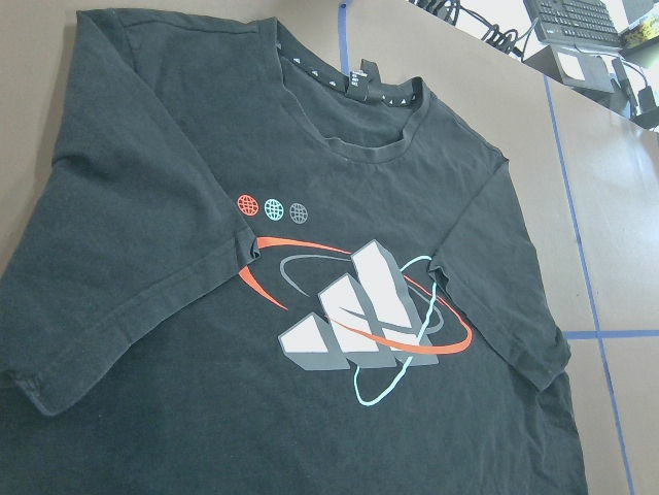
camera depth of pixel (368, 99) (millimeters): 481
closer: pixel (532, 437) or pixel (208, 182): pixel (208, 182)
pixel (421, 473) camera range (millimeters): 403
depth at pixel (208, 421) (millimeters): 314
proximity winner pixel (355, 119) vs pixel (26, 270): pixel (26, 270)
direct distance pixel (355, 119)–pixel (26, 270) (millimeters): 313
